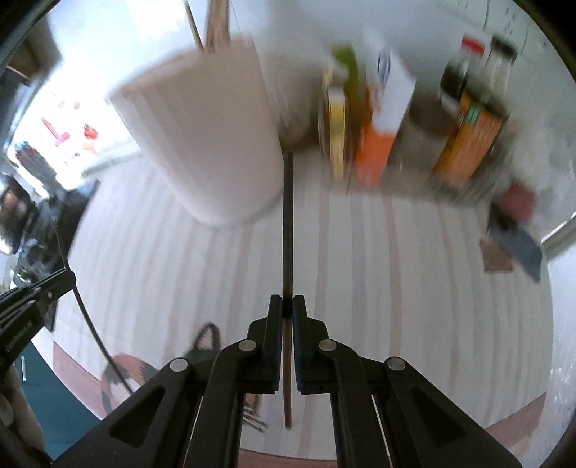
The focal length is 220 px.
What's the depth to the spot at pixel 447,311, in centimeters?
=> 18.4 centimeters
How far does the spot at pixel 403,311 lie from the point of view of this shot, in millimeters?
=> 193 millimeters
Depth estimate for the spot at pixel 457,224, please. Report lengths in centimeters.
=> 22.2 centimeters
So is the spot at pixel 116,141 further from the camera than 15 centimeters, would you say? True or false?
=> true
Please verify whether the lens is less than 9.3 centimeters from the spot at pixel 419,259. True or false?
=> false
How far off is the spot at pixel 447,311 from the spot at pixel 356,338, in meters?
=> 0.107 meters
